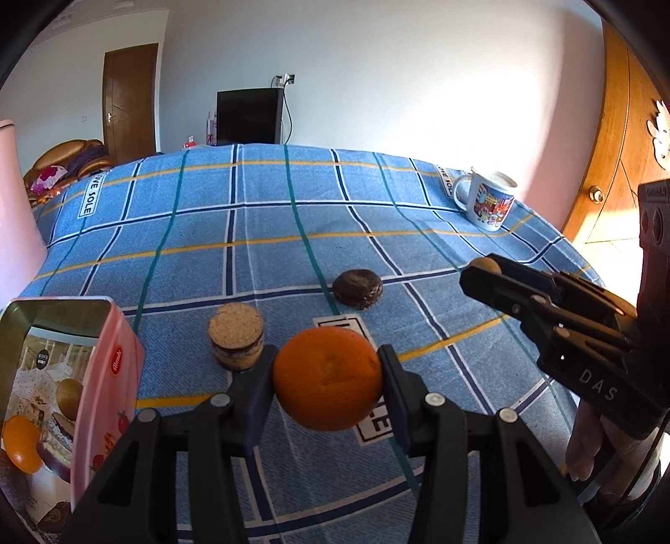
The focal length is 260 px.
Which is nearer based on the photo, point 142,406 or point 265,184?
point 142,406

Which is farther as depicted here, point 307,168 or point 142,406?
point 307,168

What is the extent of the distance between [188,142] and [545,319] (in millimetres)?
2568

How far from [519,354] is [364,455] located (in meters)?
0.167

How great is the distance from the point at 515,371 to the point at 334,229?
239 mm

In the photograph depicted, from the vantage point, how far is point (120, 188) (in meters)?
0.258

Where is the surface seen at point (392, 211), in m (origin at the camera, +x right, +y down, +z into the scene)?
(0.094, -0.109, 0.357)

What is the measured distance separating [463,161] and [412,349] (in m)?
1.137

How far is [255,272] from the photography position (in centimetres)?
21.6

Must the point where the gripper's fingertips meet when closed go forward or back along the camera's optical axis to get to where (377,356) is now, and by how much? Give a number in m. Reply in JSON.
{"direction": "back", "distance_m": 0.025}

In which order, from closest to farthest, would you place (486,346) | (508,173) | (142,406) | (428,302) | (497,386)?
(142,406) < (497,386) < (486,346) < (428,302) < (508,173)

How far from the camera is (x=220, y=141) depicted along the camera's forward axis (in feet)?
5.642

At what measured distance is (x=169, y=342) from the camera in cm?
15.1

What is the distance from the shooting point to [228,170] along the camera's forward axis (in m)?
0.314

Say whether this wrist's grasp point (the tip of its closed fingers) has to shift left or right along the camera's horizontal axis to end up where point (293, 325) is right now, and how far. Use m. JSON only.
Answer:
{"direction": "left", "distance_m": 0.024}

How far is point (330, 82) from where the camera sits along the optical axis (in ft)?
3.688

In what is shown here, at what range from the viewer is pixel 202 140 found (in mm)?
2203

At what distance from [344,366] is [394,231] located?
249 millimetres

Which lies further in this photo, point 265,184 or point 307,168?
point 307,168

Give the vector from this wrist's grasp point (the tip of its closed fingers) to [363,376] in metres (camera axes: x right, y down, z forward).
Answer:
(0.014, 0.000, -0.038)

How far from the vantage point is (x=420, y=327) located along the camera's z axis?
0.194 meters

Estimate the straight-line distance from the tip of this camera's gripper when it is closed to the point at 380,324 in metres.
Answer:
0.075

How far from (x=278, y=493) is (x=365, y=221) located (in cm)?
29.7

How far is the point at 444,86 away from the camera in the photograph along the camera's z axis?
805 millimetres

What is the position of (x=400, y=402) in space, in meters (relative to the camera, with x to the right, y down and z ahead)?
(0.025, 0.039, 0.078)

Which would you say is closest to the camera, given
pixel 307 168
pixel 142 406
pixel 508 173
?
pixel 142 406

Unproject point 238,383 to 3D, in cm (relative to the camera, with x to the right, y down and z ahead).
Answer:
(-3.2, 3.5, 8.5)
